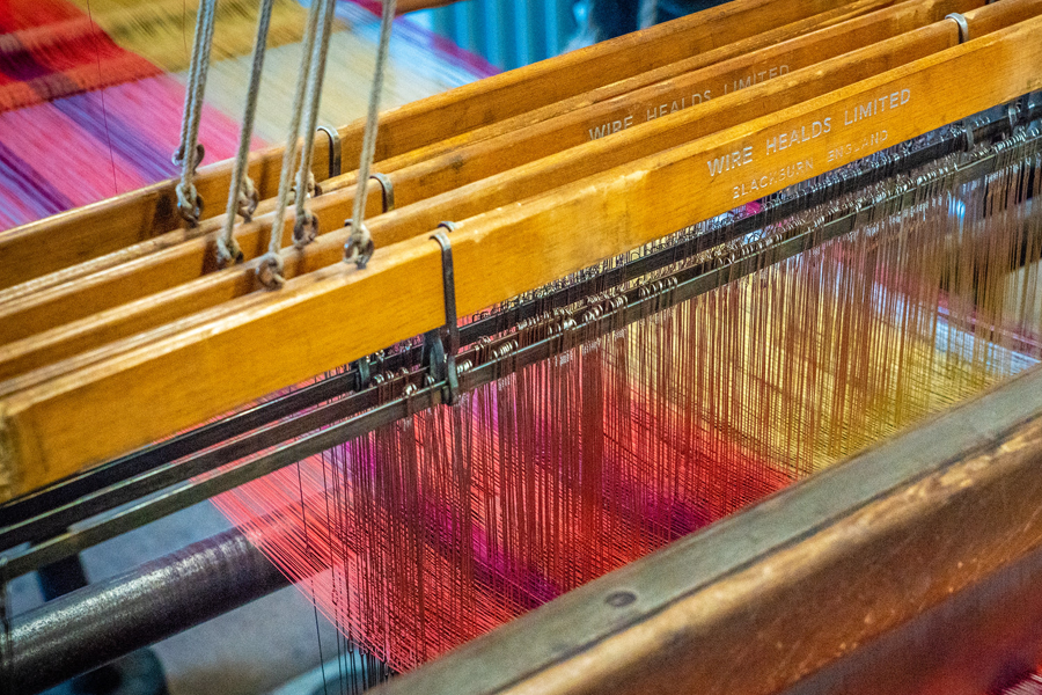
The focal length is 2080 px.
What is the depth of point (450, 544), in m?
0.97
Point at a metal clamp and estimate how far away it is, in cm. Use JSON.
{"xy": [447, 330], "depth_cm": 90.9}
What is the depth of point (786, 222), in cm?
102.6
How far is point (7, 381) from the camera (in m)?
0.79
